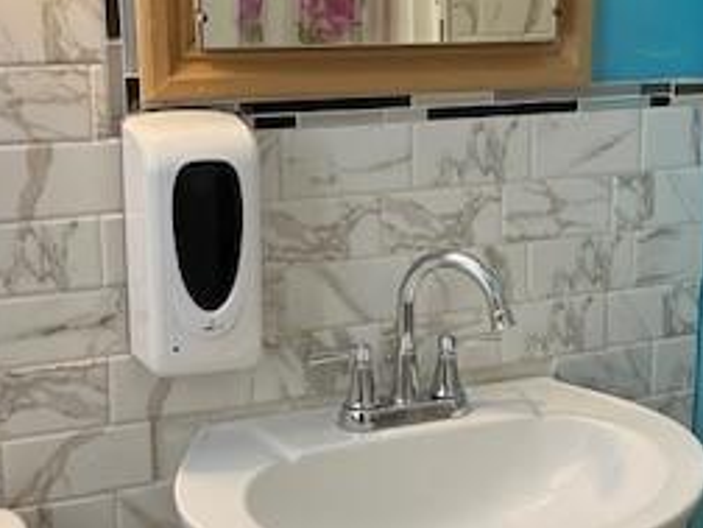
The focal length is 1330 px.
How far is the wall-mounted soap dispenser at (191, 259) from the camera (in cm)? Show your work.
Edges: (189, 109), (196, 375)
Physical size ≈ 28.3 cm
Size in the image = sqrt((196 - 189)^2 + (375 - 109)^2) = 266 px
Distance from the camera = focal length * physical size / size in the image = 1330 * 28.3 / 266 = 141.5 cm
